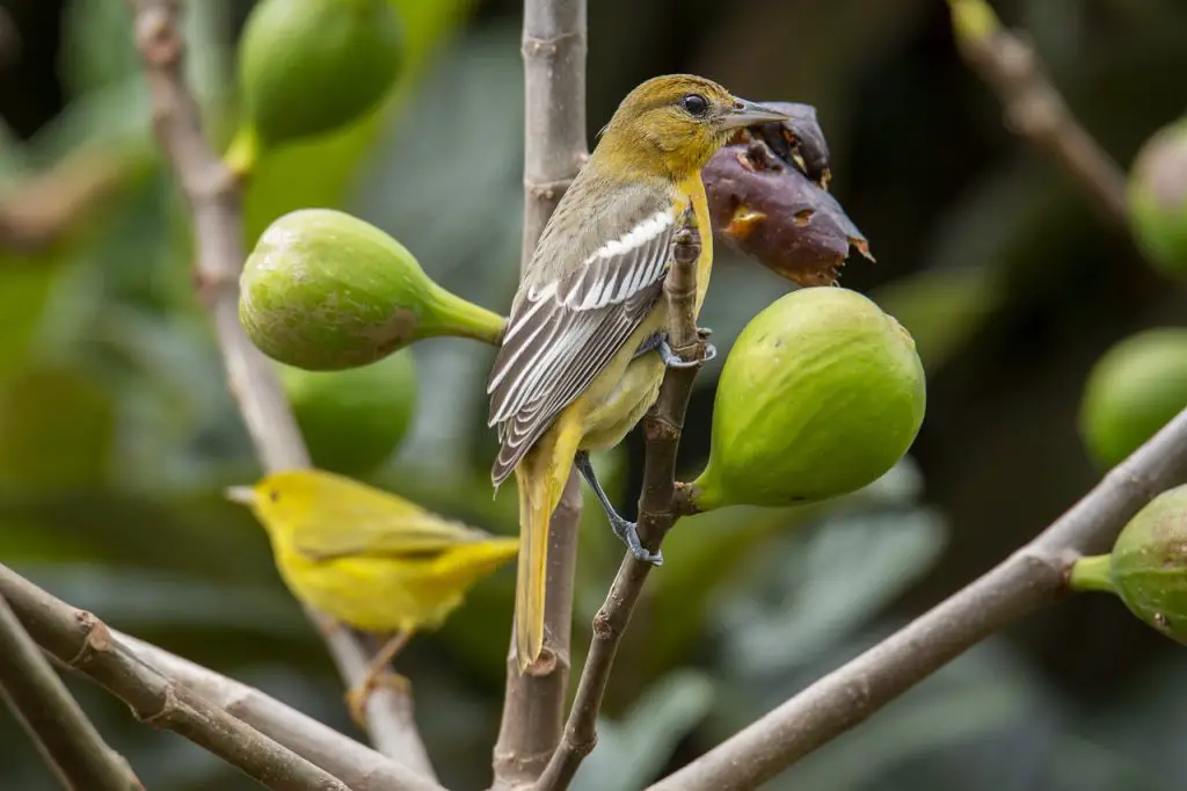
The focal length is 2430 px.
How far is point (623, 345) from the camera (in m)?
0.656
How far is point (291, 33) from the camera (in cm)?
76.0
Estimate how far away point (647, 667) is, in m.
0.960
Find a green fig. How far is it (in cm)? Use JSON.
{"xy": [346, 295], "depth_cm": 63.6}
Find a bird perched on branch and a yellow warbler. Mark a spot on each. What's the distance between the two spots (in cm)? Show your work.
Bird perched on branch: at (601, 312), depth ≈ 65.9 cm
Yellow warbler: at (369, 557), depth ≈ 93.2 cm
Difference in the image plane ≈ 12.2 cm
Depth difference = 93.2 - 65.9 = 27.3 cm
Straight-line distance = √(difference in the image plane² + depth difference²) = √(12.2² + 27.3²) = 29.9 cm
